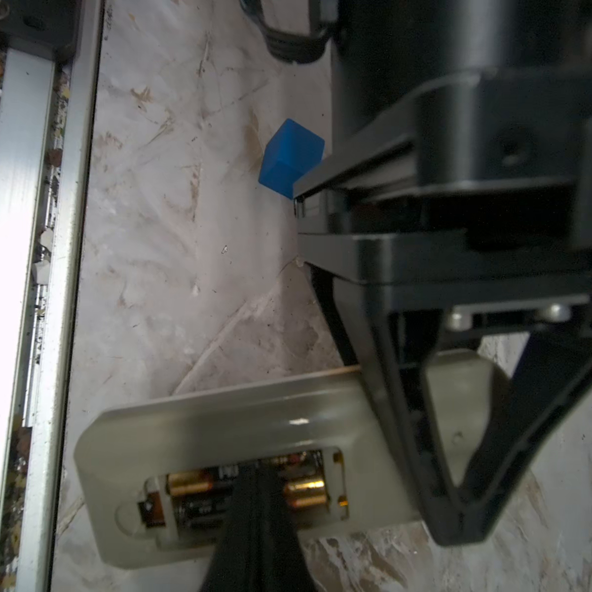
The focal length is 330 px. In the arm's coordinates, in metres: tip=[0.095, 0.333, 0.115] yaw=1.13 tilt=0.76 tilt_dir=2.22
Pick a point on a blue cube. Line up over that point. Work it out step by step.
Blue cube: at (291, 159)
Going straight down, the gripper lands at: (179, 422)
Offset right in the image ≈ 0.056 m
Offset up in the image ≈ 0.146 m
Image right, in the arm's axes = (cos(yaw), sin(yaw)) = (cos(1.13), sin(1.13)) = (0.427, 0.904)
Image up, in the arm's axes = (-sin(yaw), cos(yaw)) = (-0.904, 0.427)
Move = offset right × image right + offset up × image up = 0.056 × (0.427, 0.904) + 0.146 × (-0.904, 0.427) = (-0.108, 0.113) m
Target = tip + move = (0.095, 0.333) + (-0.108, 0.113) = (-0.013, 0.446) m
Distance to move = √((-0.108)² + 0.113²) = 0.156 m
Already lined up (within 0.02 m)? 0.156 ≥ 0.02, so no
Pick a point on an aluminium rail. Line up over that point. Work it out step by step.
Aluminium rail: at (17, 257)
Going straight down, the gripper lands at: (179, 422)
Offset right in the image ≈ -0.084 m
Offset up in the image ≈ 0.081 m
Image right, in the arm's axes = (cos(yaw), sin(yaw)) = (cos(1.13), sin(1.13)) = (0.427, 0.904)
Image up, in the arm's axes = (-sin(yaw), cos(yaw)) = (-0.904, 0.427)
Move = offset right × image right + offset up × image up = -0.084 × (0.427, 0.904) + 0.081 × (-0.904, 0.427) = (-0.109, -0.041) m
Target = tip + move = (0.095, 0.333) + (-0.109, -0.041) = (-0.014, 0.292) m
Distance to move = √((-0.109)² + (-0.041)²) = 0.116 m
Already lined up (within 0.02 m)? 0.116 ≥ 0.02, so no
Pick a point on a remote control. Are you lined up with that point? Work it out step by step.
Remote control: at (227, 415)
Going straight down, the gripper lands at: (179, 422)
Offset right in the image ≈ -0.009 m, ignoring height (the point only appears right of the landing spot because of the viewpoint)
Offset up in the image ≈ 0.018 m
Image right, in the arm's axes = (cos(yaw), sin(yaw)) = (cos(1.13), sin(1.13)) = (0.427, 0.904)
Image up, in the arm's axes = (-sin(yaw), cos(yaw)) = (-0.904, 0.427)
Move = offset right × image right + offset up × image up = -0.009 × (0.427, 0.904) + 0.018 × (-0.904, 0.427) = (-0.020, 0.000) m
Target = tip + move = (0.095, 0.333) + (-0.020, 0.000) = (0.075, 0.333) m
Distance to move = √((-0.020)² + 0.000²) = 0.02000 m
Lined up (within 0.02 m)? 0.02000 ≥ 0.02, so no
